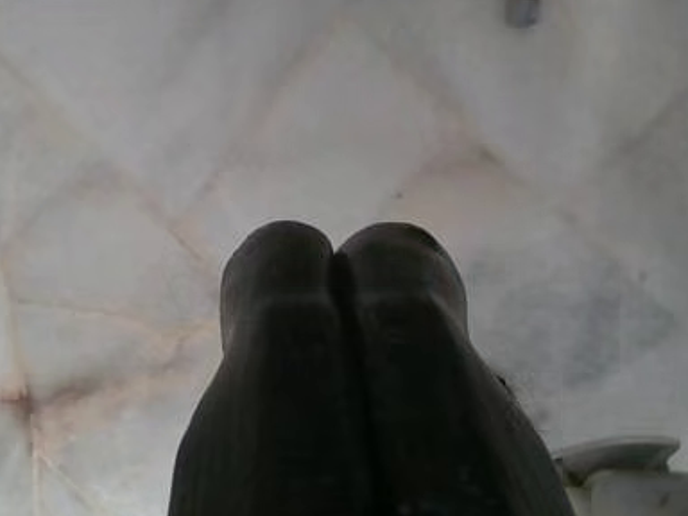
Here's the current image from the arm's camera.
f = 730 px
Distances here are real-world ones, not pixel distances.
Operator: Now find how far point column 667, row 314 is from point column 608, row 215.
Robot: 9.3cm
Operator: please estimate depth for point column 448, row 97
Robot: 64.6cm
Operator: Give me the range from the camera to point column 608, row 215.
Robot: 63.6cm
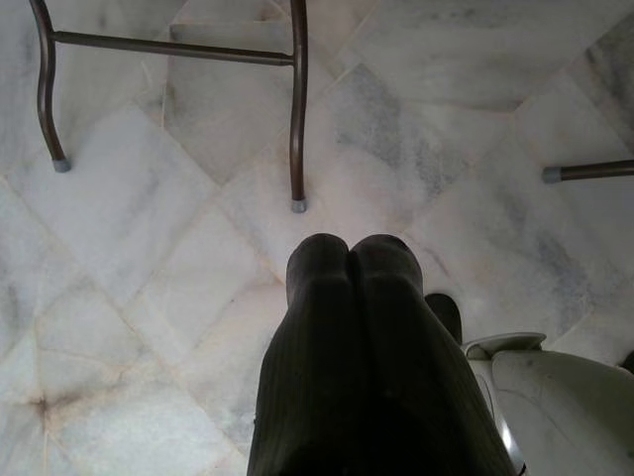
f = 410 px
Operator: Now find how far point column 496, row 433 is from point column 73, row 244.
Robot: 80.1cm
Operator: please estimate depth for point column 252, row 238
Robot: 67.0cm
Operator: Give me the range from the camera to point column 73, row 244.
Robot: 71.6cm
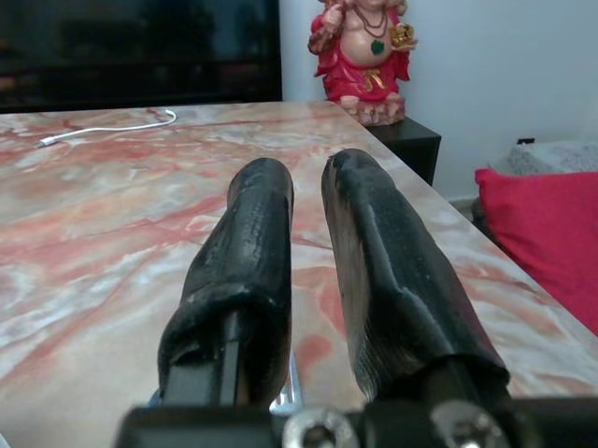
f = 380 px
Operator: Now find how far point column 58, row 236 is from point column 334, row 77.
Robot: 100.3cm
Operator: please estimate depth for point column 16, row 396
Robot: 20.5cm
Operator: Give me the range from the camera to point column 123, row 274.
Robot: 29.7cm
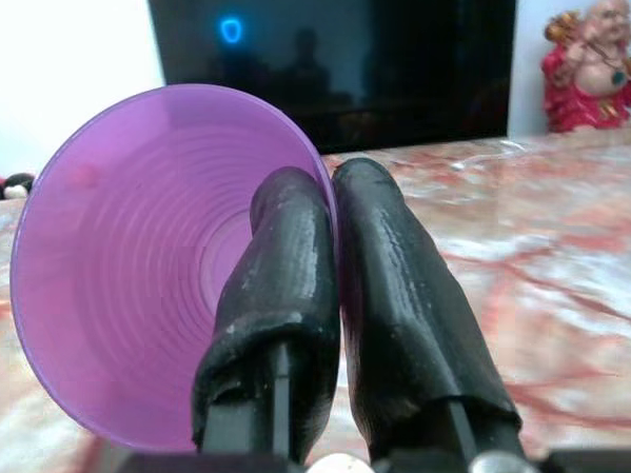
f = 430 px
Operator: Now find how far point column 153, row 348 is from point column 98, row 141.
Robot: 5.9cm
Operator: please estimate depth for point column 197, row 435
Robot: 6.3cm
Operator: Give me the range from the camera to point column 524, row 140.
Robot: 92.5cm
